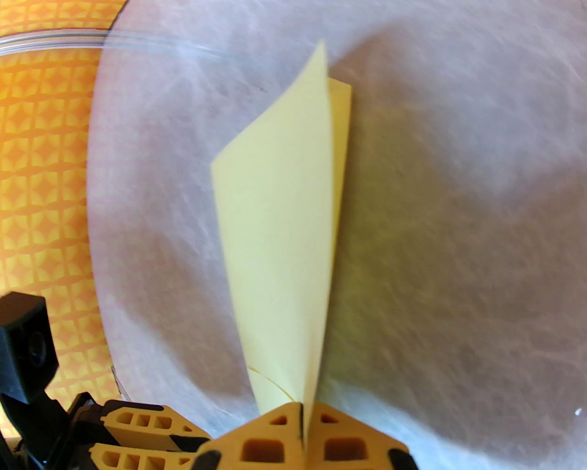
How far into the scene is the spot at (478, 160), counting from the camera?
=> 6.5 cm
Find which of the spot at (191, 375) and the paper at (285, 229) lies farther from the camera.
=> the spot at (191, 375)
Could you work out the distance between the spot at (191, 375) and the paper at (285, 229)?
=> 15.6 cm
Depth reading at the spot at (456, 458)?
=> 7.6 cm
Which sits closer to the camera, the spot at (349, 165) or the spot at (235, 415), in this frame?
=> the spot at (349, 165)
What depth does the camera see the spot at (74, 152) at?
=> 44.9 cm
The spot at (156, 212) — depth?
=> 20.0 cm
